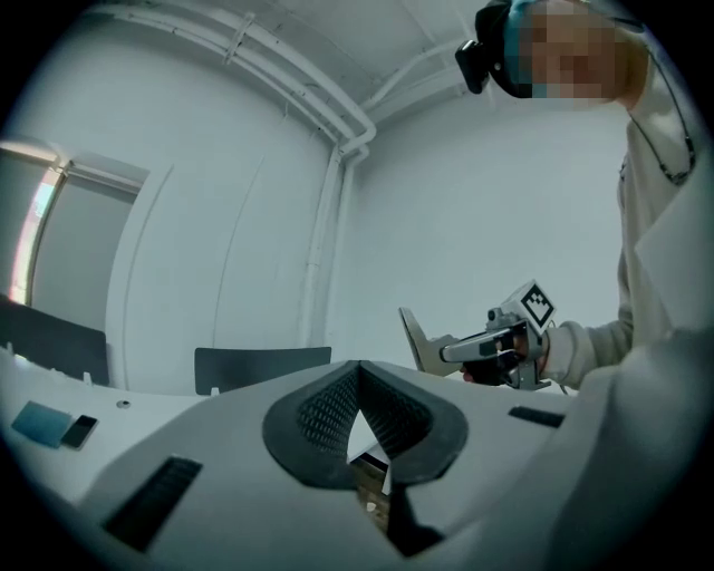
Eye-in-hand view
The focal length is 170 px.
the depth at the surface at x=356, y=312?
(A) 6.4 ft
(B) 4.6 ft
(B)
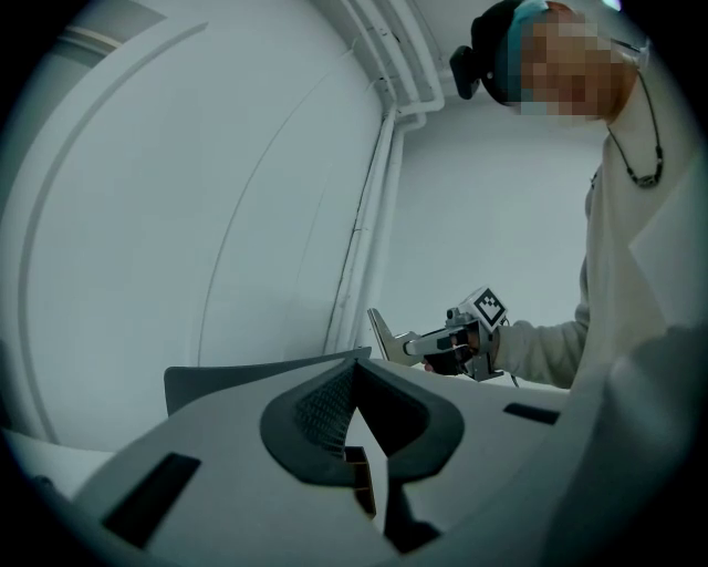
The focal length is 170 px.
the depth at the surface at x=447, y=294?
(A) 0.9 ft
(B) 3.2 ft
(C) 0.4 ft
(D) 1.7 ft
(B)
